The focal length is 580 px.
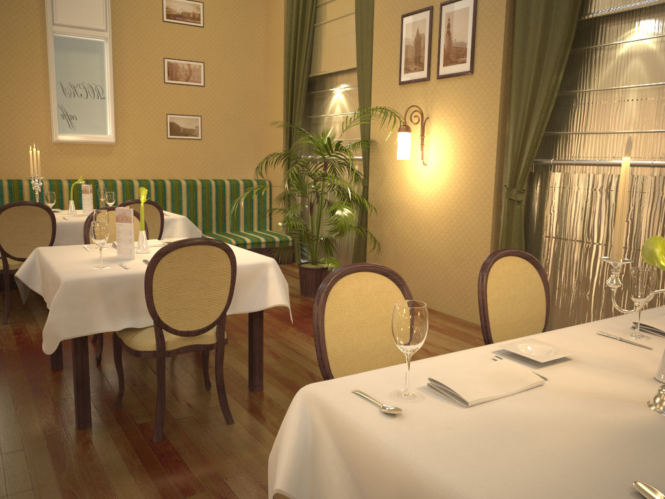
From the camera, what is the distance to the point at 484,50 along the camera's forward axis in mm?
4485

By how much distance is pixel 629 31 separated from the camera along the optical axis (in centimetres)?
375

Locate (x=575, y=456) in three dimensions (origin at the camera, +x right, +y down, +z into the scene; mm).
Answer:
(471, 400, 1115)

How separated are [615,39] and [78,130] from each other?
5.49 m

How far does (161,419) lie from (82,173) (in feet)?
15.4

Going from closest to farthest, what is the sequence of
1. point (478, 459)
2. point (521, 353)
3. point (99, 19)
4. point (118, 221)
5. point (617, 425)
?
1. point (478, 459)
2. point (617, 425)
3. point (521, 353)
4. point (118, 221)
5. point (99, 19)

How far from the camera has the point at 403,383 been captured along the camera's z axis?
1465mm

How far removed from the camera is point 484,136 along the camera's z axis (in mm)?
4547

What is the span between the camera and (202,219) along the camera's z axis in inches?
284

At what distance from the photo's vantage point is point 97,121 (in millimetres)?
6638

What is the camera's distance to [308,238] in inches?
214

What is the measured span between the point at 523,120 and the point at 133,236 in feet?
9.43

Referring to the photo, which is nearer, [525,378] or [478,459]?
[478,459]

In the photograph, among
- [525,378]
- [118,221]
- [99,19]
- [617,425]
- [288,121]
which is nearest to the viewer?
[617,425]

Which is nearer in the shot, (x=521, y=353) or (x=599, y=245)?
(x=521, y=353)

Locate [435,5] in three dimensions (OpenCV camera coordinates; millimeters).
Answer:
(876, -2076, 4902)

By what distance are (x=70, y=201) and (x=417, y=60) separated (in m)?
3.43

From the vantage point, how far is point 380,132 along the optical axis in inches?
222

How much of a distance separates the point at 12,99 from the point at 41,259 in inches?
150

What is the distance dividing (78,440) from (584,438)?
231 centimetres

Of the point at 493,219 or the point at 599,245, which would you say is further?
the point at 493,219

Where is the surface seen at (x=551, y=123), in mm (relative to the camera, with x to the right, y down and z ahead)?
(1632, -936, 4289)

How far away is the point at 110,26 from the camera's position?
6.43 metres
